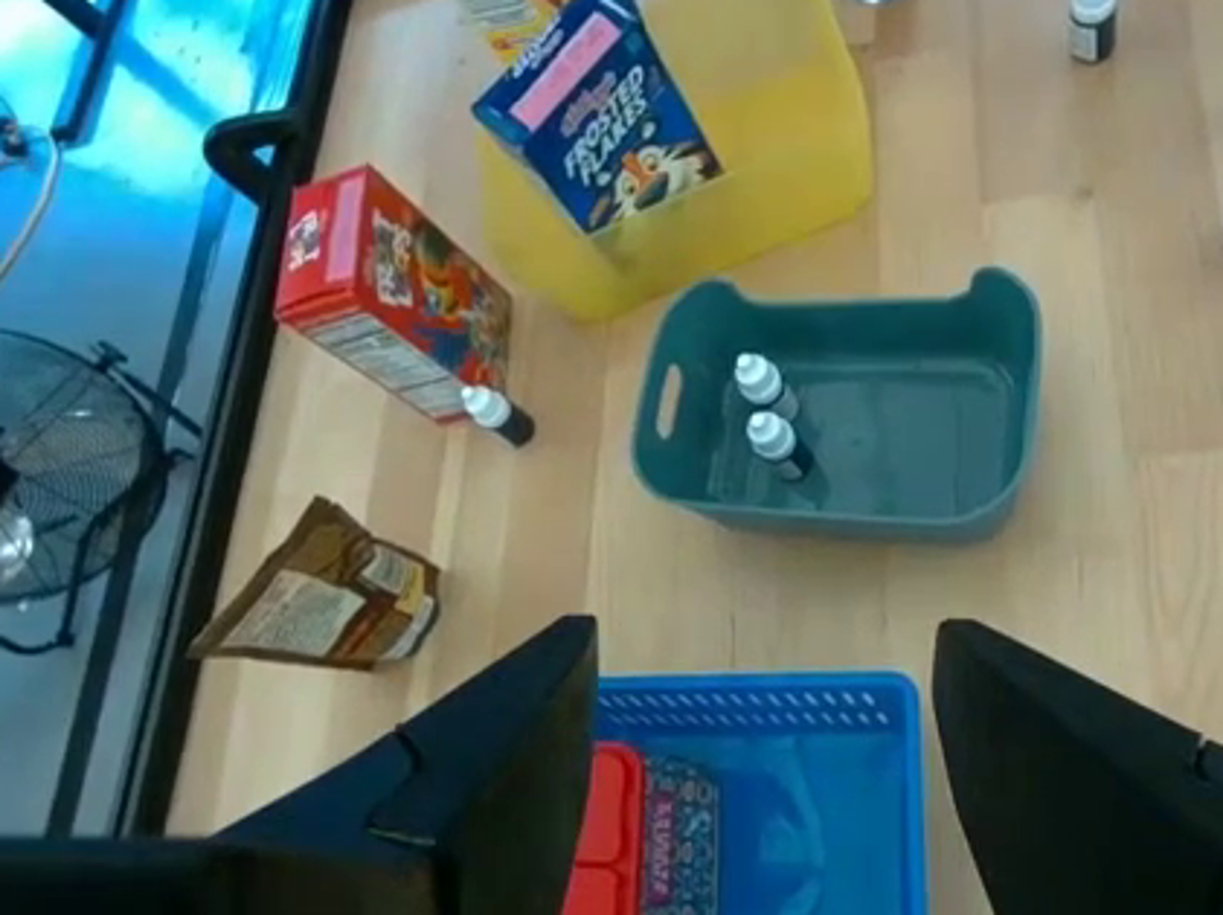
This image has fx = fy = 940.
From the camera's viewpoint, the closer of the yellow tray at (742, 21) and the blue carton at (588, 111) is the blue carton.
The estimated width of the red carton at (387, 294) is 7.8 cm.
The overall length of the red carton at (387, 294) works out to 11.5 cm.
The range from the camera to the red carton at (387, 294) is 42.2 cm.
